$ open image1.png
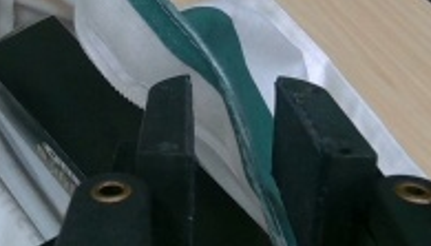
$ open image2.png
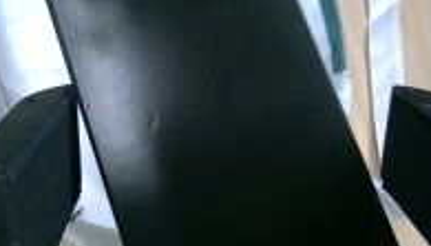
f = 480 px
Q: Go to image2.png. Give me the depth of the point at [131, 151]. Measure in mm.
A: approx. 74 mm
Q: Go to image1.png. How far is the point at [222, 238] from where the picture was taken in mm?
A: approx. 224 mm
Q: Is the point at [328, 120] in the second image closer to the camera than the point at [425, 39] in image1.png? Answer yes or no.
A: yes
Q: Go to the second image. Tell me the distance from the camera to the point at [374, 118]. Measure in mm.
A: approx. 362 mm
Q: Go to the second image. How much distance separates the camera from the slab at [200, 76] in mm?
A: approx. 77 mm
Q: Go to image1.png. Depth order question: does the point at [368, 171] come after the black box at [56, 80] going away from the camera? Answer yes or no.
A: no
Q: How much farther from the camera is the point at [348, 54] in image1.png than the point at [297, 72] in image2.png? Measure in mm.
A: 308 mm
